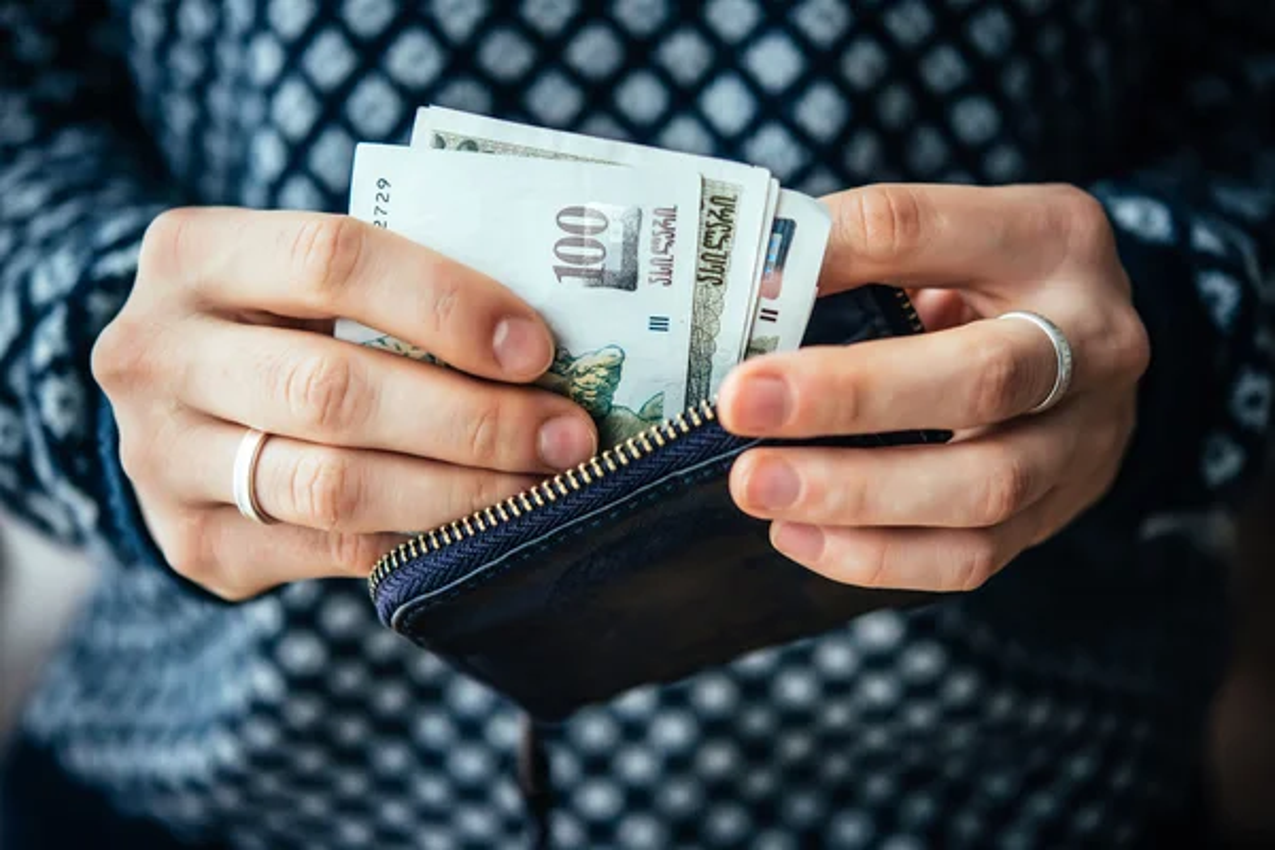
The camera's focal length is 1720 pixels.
the leather wallet @ x=630, y=562 depth estimate: 363 millimeters
the silver ring @ x=1057, y=353 range from camera: 360 millimeters
sensor-to-spot at pixel x=615, y=606 distance: 379 millimeters
sensor-to-wallet zipper @ x=564, y=481 distance: 346 millimeters
